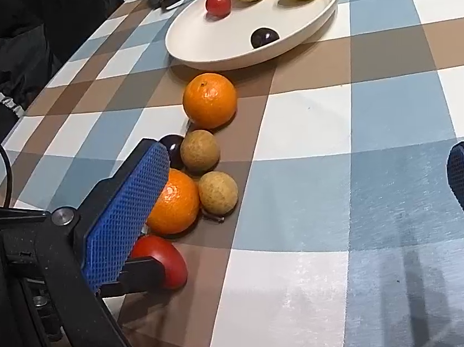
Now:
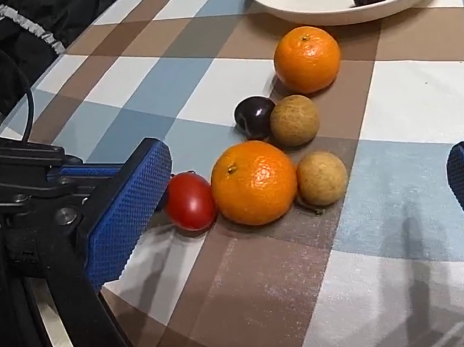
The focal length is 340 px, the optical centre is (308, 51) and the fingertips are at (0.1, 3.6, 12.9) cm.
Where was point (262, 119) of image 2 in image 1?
[175, 152]
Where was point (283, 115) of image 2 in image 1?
[187, 146]
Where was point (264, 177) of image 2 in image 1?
[170, 195]
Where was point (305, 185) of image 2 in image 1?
[203, 198]
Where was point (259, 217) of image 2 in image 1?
[170, 227]
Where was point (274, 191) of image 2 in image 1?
[177, 204]
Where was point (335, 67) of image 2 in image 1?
[232, 104]
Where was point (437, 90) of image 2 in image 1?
[318, 112]
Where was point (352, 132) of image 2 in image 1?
[247, 155]
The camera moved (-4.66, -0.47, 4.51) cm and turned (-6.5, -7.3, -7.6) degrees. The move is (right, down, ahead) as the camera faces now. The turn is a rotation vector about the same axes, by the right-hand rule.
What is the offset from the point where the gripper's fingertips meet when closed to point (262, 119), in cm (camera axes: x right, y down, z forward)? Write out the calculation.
Match in image 1: (175, 152)
Lens distortion: too large to triangulate
Depth ≈ 19.6 cm
Right of the camera = (x - centre x) · depth / focal length = (262 - 308) · 19.6 / 340 = -2.7 cm
Down from the camera = (y - centre y) · depth / focal length = (119 - 51) · 19.6 / 340 = 3.9 cm
Offset = (right, down, depth) - fingertips = (-2.7, 3.9, 19.6) - (0.1, 3.6, 12.9) = (-2.8, 0.3, 6.7) cm
Would closing now pinch that exact spot? no
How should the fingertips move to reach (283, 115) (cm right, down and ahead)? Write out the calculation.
Match in image 1: (187, 146)
Lens distortion: too large to triangulate
Depth ≈ 18.3 cm
Right of the camera = (x - centre x) · depth / focal length = (283 - 308) · 18.3 / 340 = -1.3 cm
Down from the camera = (y - centre y) · depth / focal length = (115 - 51) · 18.3 / 340 = 3.4 cm
Offset = (right, down, depth) - fingertips = (-1.3, 3.4, 18.3) - (0.1, 3.6, 12.9) = (-1.4, -0.2, 5.4) cm
Would closing now pinch that exact spot? no
